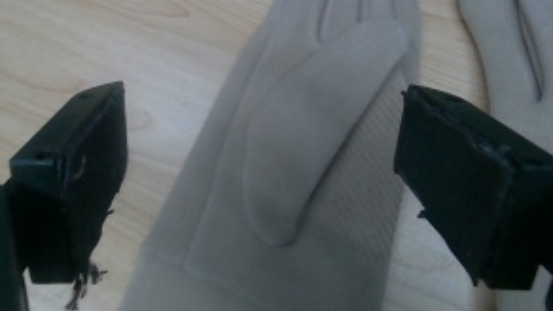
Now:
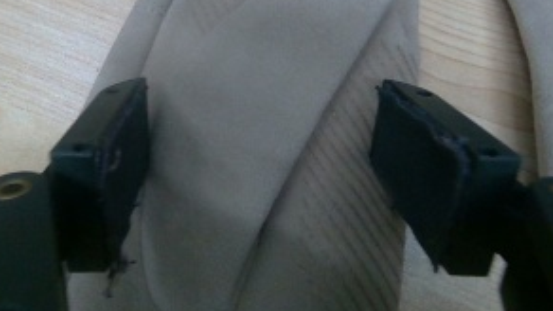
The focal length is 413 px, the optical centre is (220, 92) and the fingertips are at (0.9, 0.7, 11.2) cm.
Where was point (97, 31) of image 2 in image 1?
[213, 76]
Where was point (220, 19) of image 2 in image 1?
[289, 71]
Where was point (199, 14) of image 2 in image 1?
[276, 67]
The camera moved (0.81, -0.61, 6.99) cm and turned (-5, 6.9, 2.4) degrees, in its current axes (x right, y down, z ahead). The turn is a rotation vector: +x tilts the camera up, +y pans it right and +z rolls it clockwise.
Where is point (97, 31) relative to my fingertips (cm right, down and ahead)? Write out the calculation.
Match in image 1: (213, 76)
Lens distortion: small
Without the rotation = (213, 76) rotated by (5, -6.9, -2.4) degrees = (161, 41)
Shift in x = 161 − 97 = 64 px
Pixels from centre = 161 − 220 = -59 px
Depth = (focal length × move right − pixels from centre × move ahead) / shift = (413 × 0.81 − (-59) × 6.99) / 64 = (334.53 − (-412.41)) / 64 = 746.94 / 64 = 11.7 cm
Right of the camera = (x − centre x) × depth / focal length = (97 − 220) × 11.7 / 413 = -3.5 cm
Down from the camera = (y − centre y) × depth / focal length = (31 − 92) × 11.7 / 413 = -1.7 cm
From the fingertips = (right, down, depth) − fingertips = (-3.5, -1.7, 11.7) − (0.9, 0.7, 11.2) = (-4.4, -2.4, 0.5) cm
Between the fingers? no
